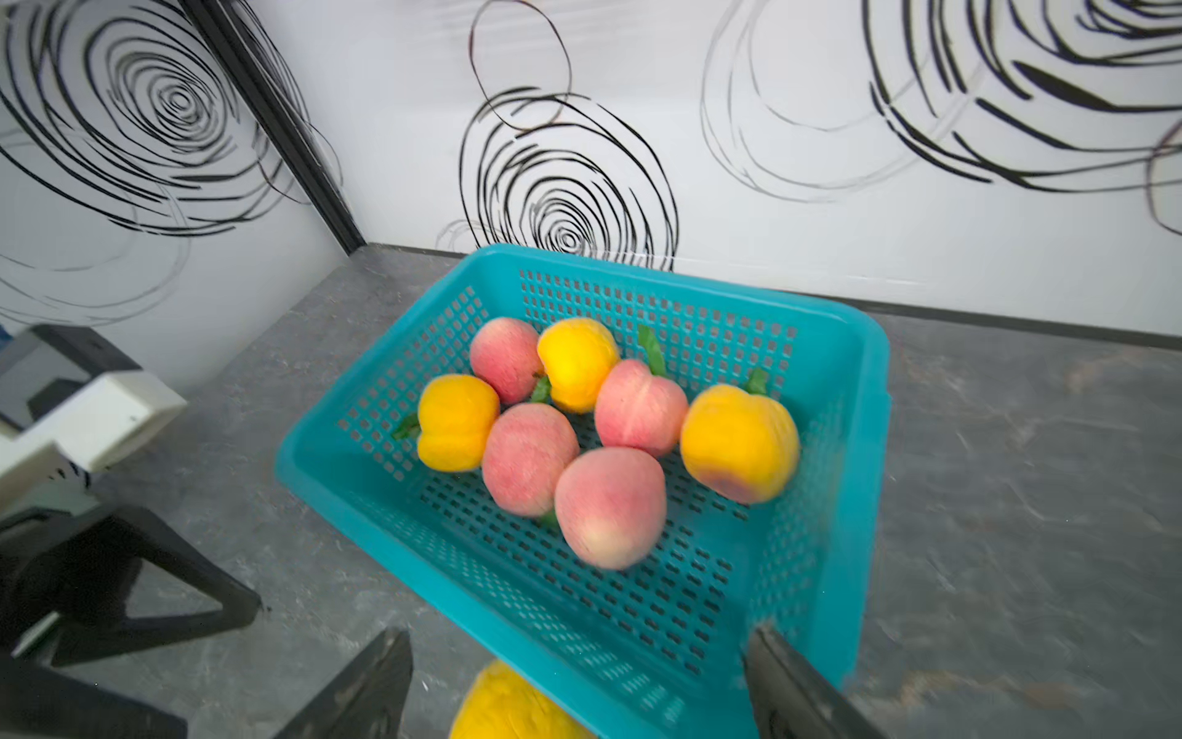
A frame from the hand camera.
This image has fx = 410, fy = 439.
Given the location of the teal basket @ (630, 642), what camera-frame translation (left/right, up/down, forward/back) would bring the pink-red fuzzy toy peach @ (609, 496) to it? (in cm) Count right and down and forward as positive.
1.4, 9.2, 1.1
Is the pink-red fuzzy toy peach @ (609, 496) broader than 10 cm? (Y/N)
N
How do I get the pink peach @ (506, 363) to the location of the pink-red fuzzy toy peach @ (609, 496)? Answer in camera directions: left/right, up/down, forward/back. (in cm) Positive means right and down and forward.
8.2, 7.9, -10.6
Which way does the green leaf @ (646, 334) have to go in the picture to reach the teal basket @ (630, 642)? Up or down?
down
